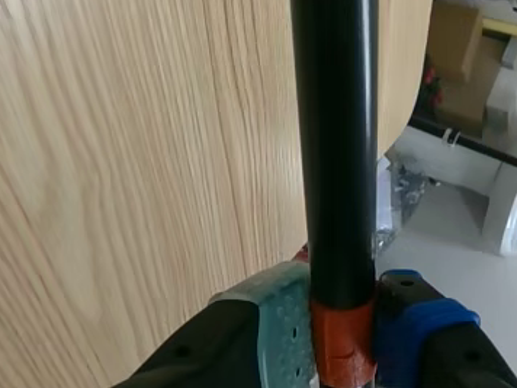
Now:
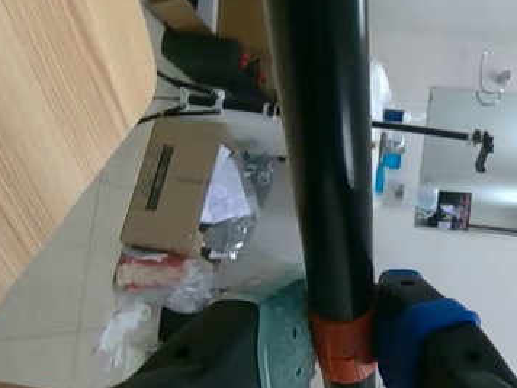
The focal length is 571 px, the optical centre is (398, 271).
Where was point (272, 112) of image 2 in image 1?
[453, 139]
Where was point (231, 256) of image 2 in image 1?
hidden
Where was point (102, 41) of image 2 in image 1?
[387, 60]
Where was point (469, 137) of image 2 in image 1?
out of view
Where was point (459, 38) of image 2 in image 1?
out of view
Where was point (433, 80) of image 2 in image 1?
out of view
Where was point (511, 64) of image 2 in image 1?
out of view
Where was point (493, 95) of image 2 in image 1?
out of view
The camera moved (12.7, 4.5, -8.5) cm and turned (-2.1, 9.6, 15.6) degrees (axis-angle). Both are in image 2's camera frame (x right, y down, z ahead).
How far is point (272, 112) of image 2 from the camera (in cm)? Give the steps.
In image 1: (453, 139)
Lens distortion: small
Without the rotation = (453, 139) rotated by (2.1, -9.6, -15.6) degrees = (317, 119)
Disparity in x = 317 - 272 = 45 px
Pixels from centre = 317 - 398 = -81 px
Depth = (focal length * move right - pixels from centre * move ahead) / disparity = (571 * 12.7 - (-81) * (-8.5)) / 45 = (7251.7 - 688.5) / 45 = 6563.2 / 45 = 145.8 cm
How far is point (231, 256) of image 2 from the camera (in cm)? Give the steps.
In image 1: hidden, so can't triangulate
Depth ~ 204.4 cm
